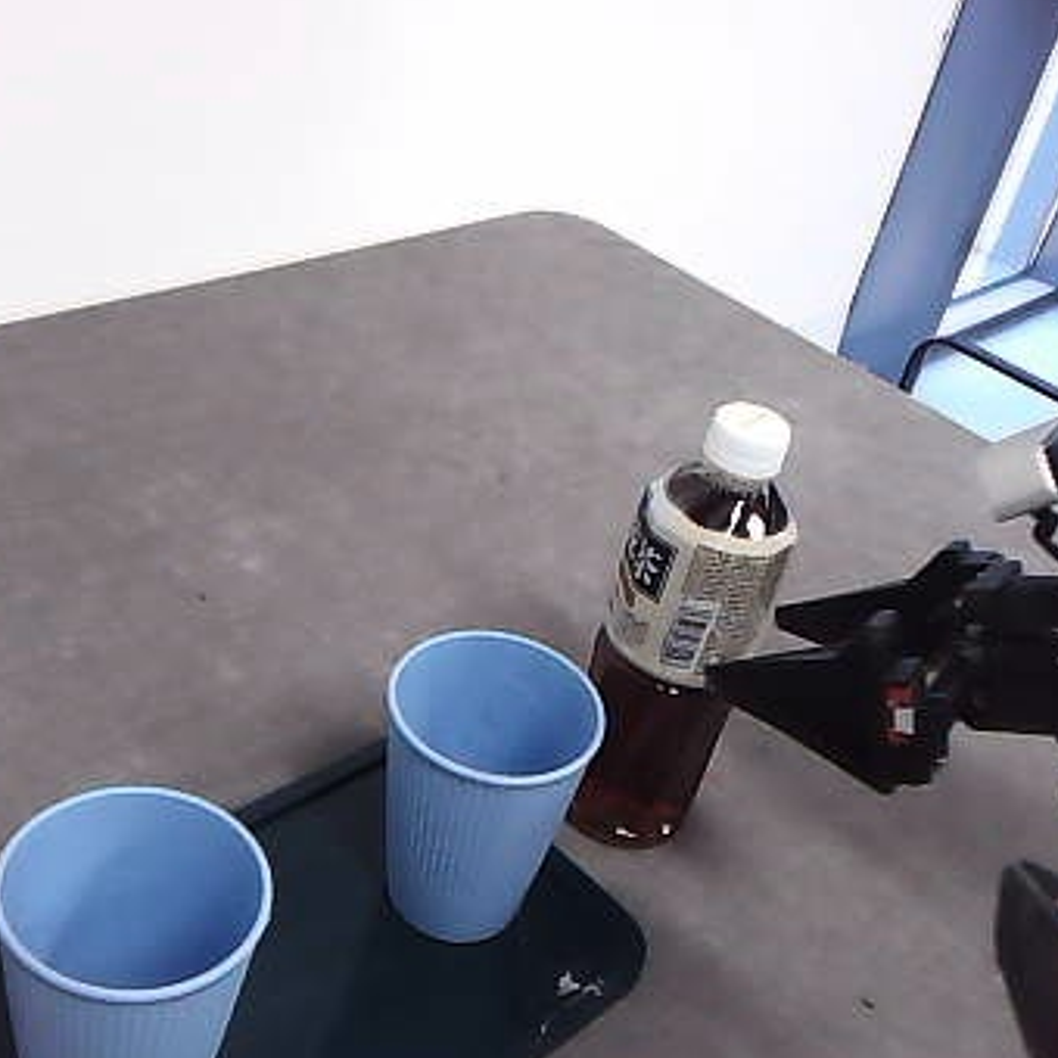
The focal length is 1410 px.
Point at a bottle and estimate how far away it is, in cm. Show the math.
Pixel: (714, 533)
Edges: (611, 599), (749, 647)
Span in pixels = sqrt((749 - 611)**2 + (647 - 599)**2) = 146 px
Actual span ~ 6.0 cm
Depth = focal length * actual span / span in pixels = 1410 * 6.0 / 146 = 57.9 cm
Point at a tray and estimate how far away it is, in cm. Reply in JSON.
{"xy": [374, 1031], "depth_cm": 53.7}
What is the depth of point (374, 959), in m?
0.564
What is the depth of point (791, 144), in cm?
147.6
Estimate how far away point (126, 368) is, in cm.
89.4
